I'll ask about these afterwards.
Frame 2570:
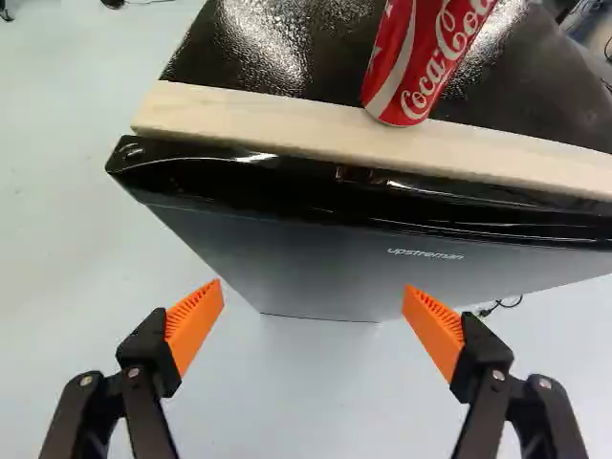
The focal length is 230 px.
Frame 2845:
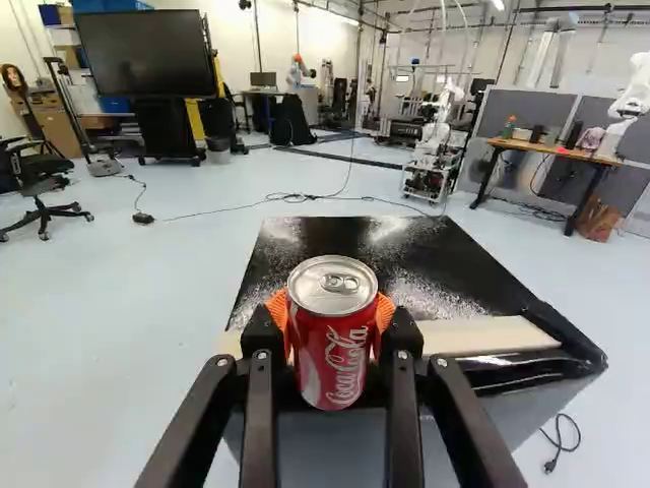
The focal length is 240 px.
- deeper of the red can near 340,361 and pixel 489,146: Pixel 489,146
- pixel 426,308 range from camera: 14.1 in
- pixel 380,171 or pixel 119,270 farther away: Pixel 380,171
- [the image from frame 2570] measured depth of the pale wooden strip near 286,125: 6.6 in
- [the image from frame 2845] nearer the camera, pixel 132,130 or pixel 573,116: Pixel 573,116
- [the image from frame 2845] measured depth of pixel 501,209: 112.7 in
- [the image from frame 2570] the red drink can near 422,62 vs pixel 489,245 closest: The red drink can near 422,62
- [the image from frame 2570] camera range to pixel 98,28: 56.5 in
